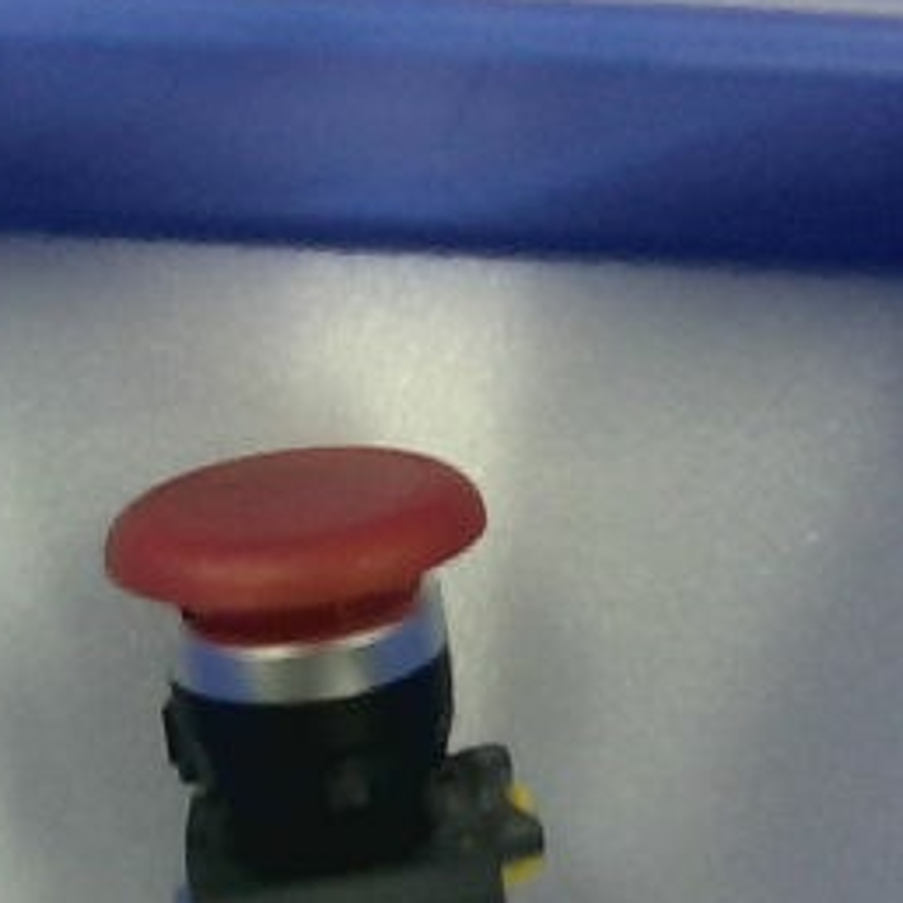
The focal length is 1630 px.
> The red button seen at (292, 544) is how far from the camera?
Roughly 16.3 cm
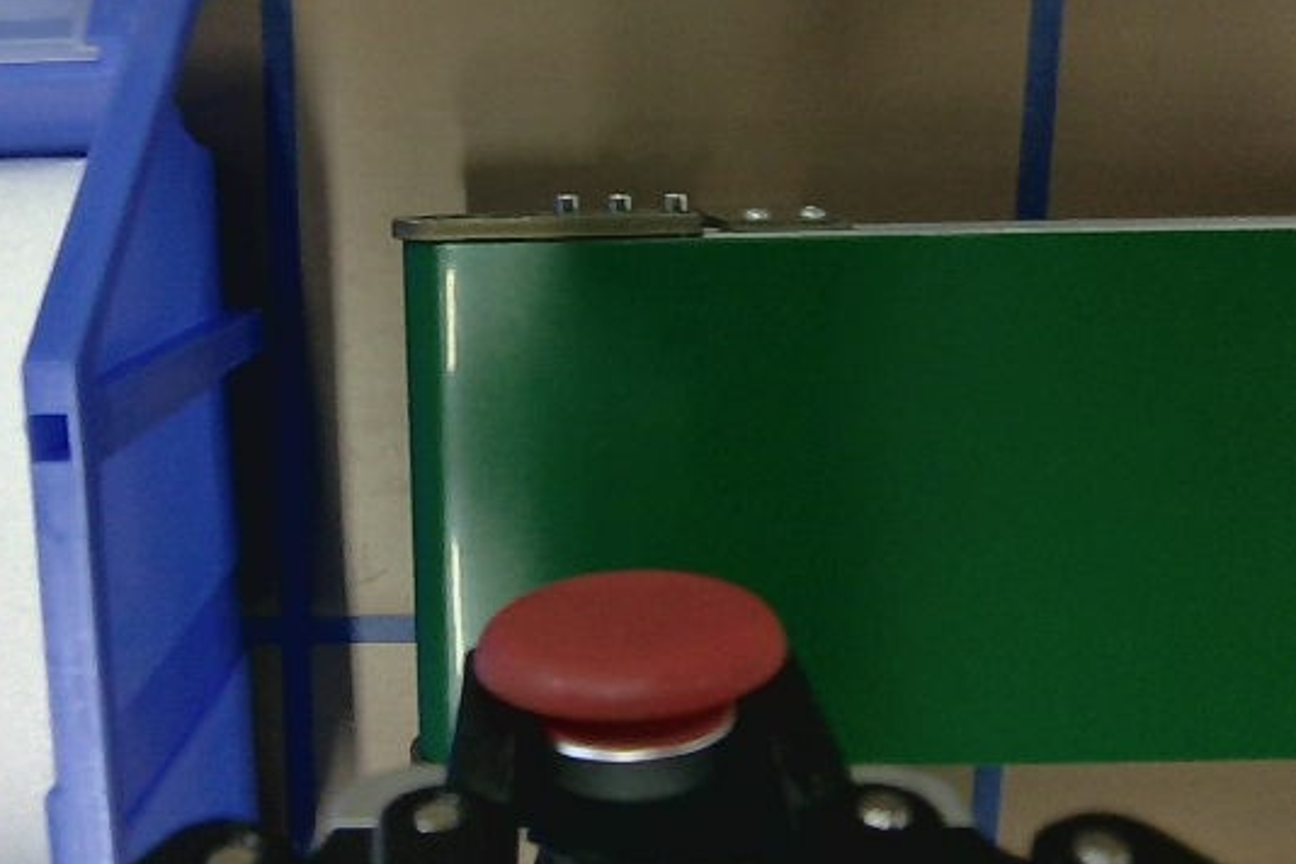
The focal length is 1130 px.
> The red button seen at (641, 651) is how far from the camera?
Roughly 14.0 cm
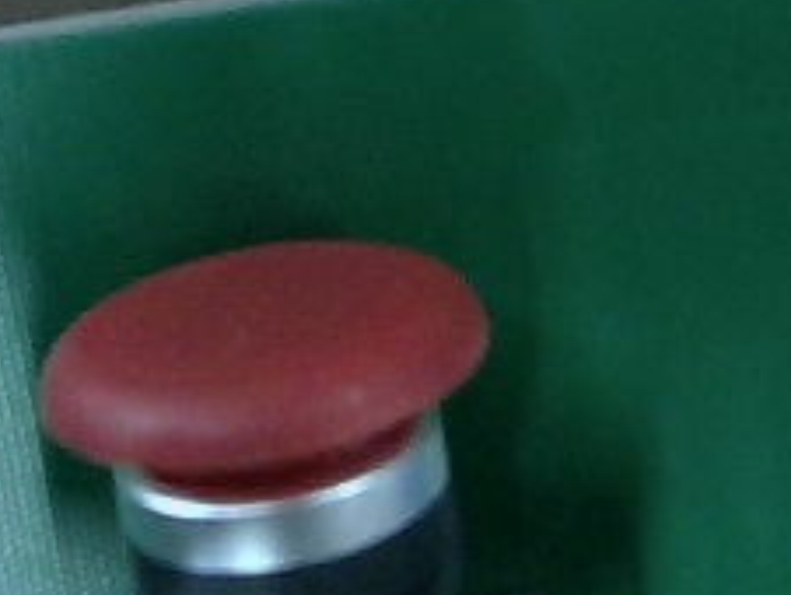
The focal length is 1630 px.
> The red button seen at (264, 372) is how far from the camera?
Roughly 14.0 cm
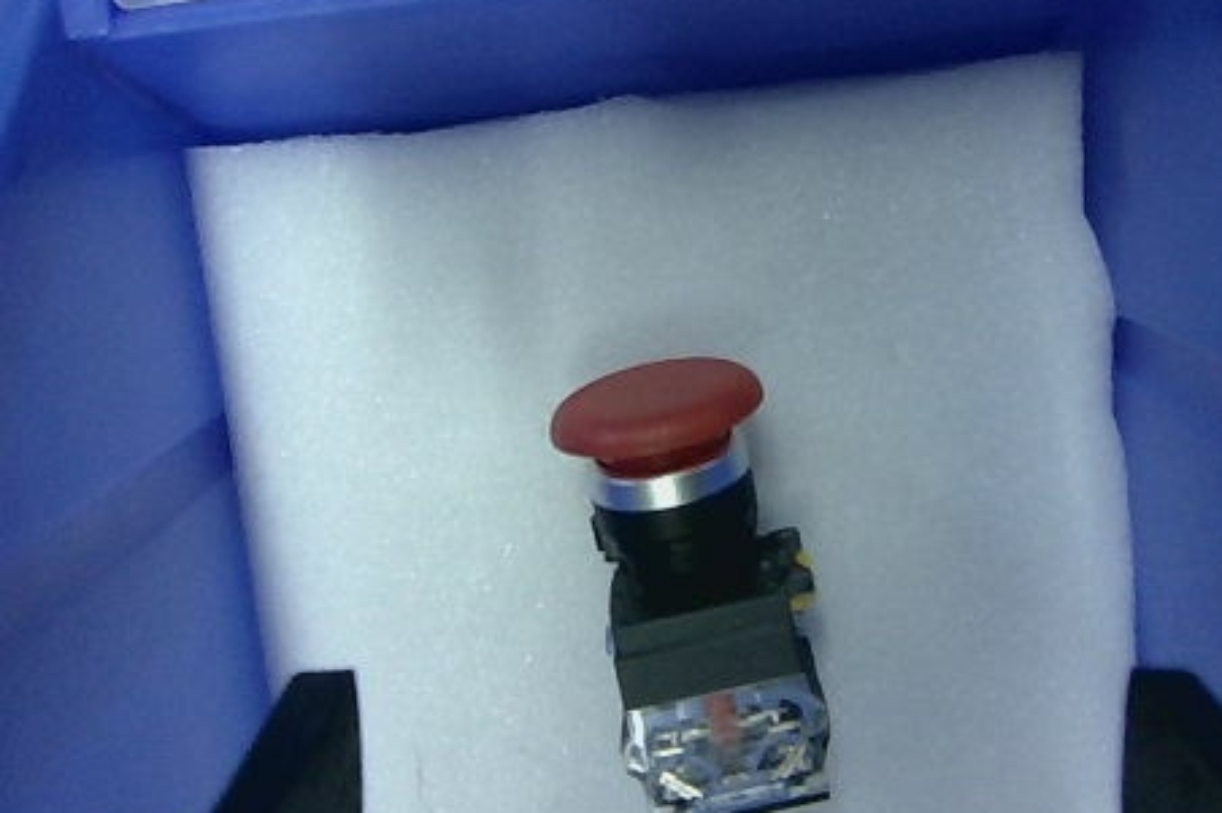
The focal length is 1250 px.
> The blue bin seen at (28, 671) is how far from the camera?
Roughly 17.2 cm
